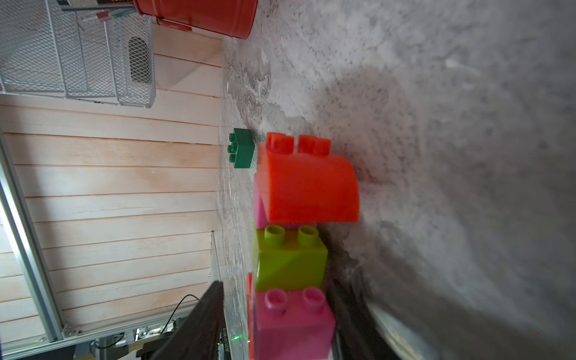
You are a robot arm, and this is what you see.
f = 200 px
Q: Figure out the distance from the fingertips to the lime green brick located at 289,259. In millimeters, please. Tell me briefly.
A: The lime green brick located at 289,259 is located 26 millimeters from the end effector's fingertips.
